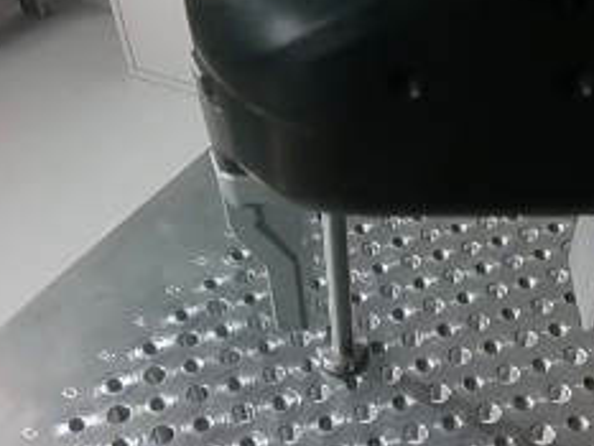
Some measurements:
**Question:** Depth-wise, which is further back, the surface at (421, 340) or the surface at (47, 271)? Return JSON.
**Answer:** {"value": "surface at (47, 271)"}

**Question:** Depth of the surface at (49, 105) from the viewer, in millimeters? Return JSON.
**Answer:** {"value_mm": 1797}

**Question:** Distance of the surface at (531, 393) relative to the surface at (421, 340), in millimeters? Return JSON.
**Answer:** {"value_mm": 48}

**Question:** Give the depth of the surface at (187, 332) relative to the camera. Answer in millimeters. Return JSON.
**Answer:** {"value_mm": 318}

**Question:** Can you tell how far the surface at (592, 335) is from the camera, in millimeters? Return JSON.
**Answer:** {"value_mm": 296}

